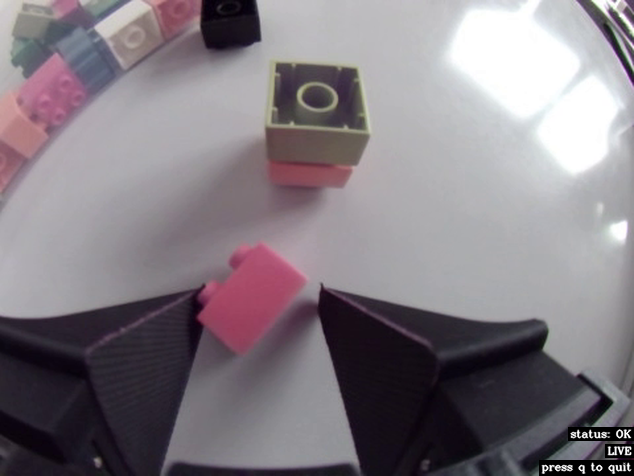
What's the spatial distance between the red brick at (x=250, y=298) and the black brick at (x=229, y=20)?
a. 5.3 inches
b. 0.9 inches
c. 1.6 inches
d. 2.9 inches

a

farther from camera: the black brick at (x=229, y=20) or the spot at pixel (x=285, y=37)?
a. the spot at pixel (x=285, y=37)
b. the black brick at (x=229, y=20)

a

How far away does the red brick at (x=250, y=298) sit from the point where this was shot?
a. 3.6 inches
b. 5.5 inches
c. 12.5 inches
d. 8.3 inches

a

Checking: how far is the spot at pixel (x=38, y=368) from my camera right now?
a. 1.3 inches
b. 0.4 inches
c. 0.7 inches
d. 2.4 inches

a

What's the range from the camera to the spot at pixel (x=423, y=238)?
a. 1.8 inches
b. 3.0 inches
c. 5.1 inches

c

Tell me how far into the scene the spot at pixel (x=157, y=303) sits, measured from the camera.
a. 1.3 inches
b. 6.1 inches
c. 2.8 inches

c

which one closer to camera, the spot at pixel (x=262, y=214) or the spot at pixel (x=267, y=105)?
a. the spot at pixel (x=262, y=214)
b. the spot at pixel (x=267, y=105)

b

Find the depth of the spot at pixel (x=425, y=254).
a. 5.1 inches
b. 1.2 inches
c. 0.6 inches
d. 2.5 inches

a

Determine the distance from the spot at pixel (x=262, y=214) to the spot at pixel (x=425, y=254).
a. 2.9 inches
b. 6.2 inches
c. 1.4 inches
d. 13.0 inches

a

